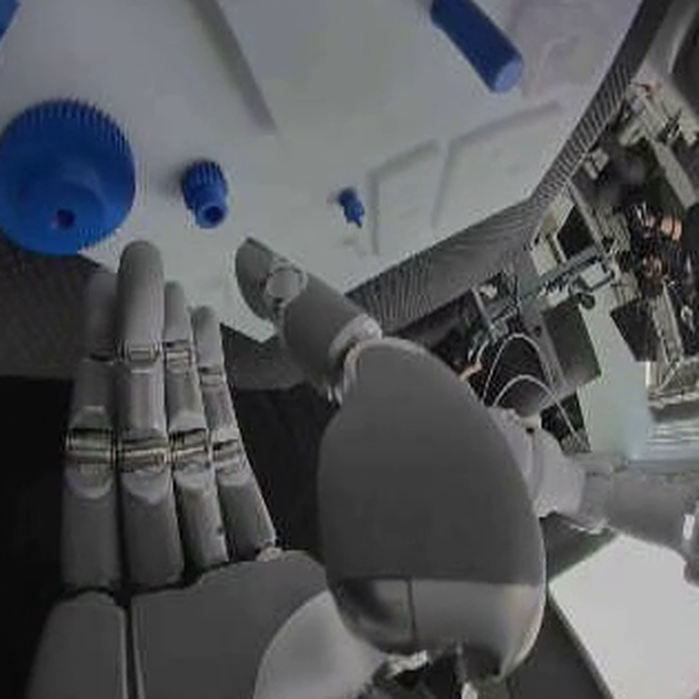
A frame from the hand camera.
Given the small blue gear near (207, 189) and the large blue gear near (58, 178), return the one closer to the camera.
The large blue gear.
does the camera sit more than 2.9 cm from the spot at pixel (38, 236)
Yes.
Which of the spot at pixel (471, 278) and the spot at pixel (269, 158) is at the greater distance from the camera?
The spot at pixel (471, 278).
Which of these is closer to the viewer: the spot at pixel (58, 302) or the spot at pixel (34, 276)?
The spot at pixel (34, 276).
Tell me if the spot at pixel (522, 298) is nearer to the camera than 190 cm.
Yes.
